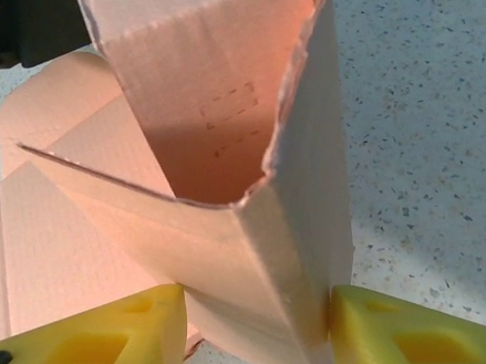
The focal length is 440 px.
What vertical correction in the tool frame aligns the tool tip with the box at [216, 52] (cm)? 5.4 cm up
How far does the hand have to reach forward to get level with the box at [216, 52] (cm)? 0.5 cm
